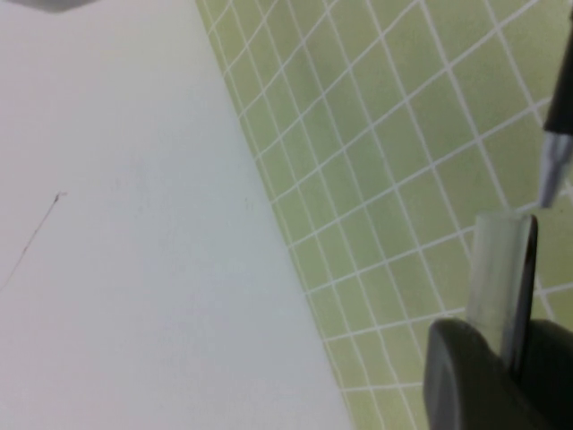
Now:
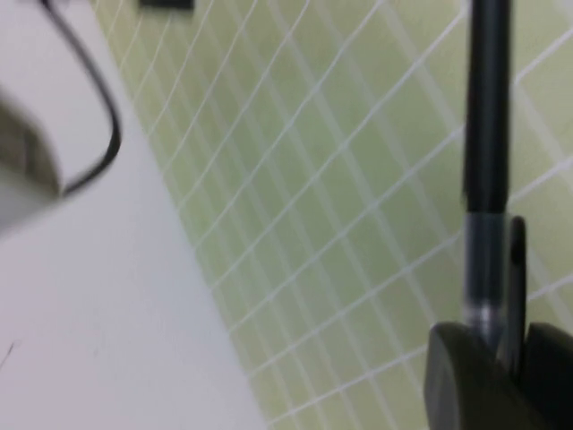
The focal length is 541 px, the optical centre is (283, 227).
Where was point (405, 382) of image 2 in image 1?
[463, 240]
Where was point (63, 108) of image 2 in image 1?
out of view
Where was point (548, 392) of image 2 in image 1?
on the gripper
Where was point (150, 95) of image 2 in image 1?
out of view
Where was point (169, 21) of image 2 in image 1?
out of view
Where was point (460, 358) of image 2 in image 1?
on the gripper
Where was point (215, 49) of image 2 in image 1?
out of view
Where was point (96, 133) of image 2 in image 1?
out of view
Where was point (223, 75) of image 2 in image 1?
out of view
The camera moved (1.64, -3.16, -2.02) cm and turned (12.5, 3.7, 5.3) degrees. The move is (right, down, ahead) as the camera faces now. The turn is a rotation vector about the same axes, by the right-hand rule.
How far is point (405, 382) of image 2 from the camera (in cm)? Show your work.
Match in image 1: (463, 240)
Lens distortion: small
Corrected for the turn = (463, 240) rotated by (-12.5, -3.7, -5.3) degrees = (435, 344)
Shift in y = 344 - 382 = -38 px
Pixels from centre = 344 - 227 = 117 px
Depth = (focal length · move down - pixels from centre · move ahead) / shift = (541 · (-3.16) - 117 · (-2.02)) / (-38) = (-1709.56 - (-236.34)) / (-38) = -1473.22 / (-38) = 38.8 cm
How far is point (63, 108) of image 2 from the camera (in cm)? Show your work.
Match in image 1: out of view, so can't triangulate
Depth by eye ≈ 62.9 cm
